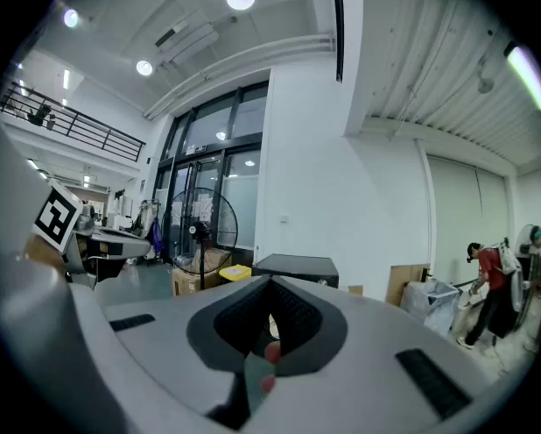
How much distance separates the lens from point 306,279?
0.771 m

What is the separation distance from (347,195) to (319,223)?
453mm

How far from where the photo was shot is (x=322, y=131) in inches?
60.18

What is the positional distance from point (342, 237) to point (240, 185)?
1798 millimetres

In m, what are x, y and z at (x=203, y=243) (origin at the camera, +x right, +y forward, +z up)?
(-0.634, 1.174, -0.252)

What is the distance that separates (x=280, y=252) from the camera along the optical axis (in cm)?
159.9

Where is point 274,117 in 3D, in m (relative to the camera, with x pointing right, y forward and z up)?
(0.056, 1.790, 1.583)

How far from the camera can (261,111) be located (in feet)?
7.564

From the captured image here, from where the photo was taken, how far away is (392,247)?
1181mm

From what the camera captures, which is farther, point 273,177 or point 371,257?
point 273,177

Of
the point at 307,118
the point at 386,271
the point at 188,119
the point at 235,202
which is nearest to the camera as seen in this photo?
the point at 386,271

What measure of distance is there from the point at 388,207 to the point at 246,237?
2033 mm

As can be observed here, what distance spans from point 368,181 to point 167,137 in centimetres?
540.8

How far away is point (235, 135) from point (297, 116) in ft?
4.575

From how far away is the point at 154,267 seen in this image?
233.4 centimetres

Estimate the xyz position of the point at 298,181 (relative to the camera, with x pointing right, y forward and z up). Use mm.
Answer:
(356, 1595, 449)

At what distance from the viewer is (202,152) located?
251.3cm

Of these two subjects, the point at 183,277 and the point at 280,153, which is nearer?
the point at 183,277

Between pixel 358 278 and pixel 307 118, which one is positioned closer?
pixel 358 278

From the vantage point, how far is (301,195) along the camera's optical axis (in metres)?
1.571

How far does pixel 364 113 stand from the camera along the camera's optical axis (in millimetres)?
1017

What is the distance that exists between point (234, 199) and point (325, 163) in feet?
5.175

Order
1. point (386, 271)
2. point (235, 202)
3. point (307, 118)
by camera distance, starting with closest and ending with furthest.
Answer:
point (386, 271), point (307, 118), point (235, 202)
